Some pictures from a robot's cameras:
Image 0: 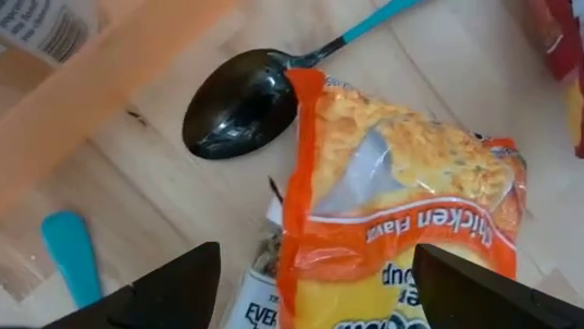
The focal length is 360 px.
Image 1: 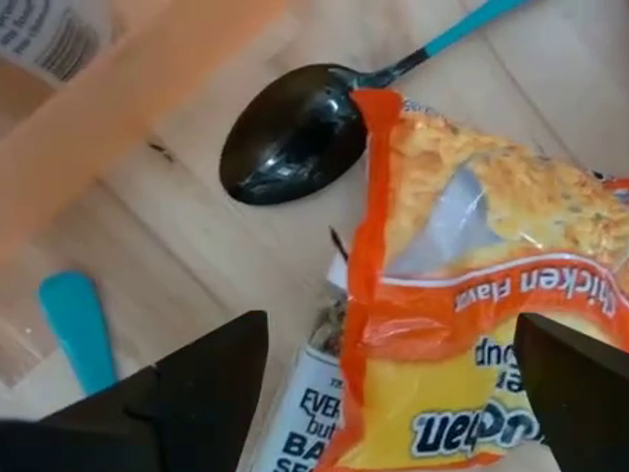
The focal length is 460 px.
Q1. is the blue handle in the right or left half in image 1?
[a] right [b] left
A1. [b]

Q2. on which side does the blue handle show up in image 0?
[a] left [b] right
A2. [a]

